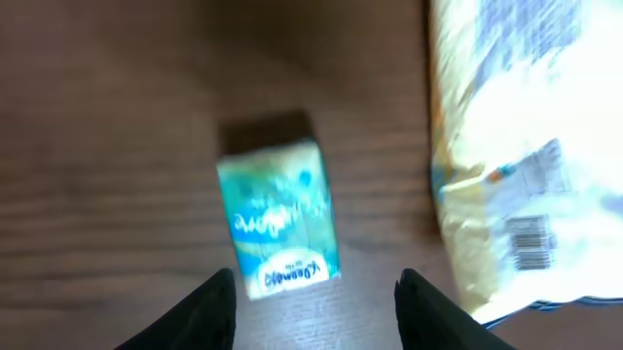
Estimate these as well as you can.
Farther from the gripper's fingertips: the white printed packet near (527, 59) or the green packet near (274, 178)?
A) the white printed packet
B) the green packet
A) the white printed packet
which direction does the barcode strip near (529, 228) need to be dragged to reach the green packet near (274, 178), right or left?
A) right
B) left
B) left
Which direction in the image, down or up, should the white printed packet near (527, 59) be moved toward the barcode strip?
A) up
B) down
B) down
